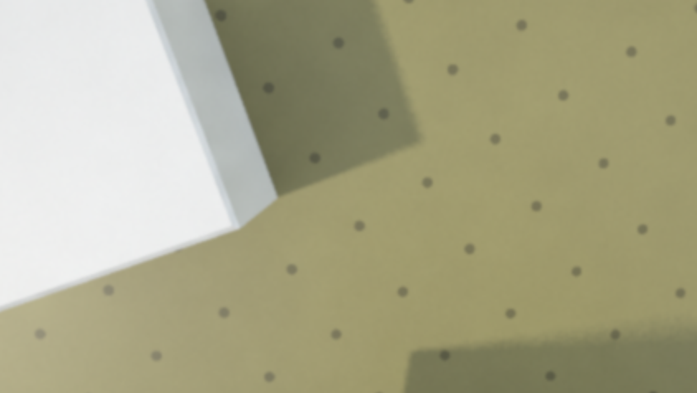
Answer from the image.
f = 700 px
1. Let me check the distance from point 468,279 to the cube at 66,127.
roughly 0.07 m
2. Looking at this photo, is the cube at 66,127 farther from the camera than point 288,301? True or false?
false
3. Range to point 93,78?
roughly 0.08 m
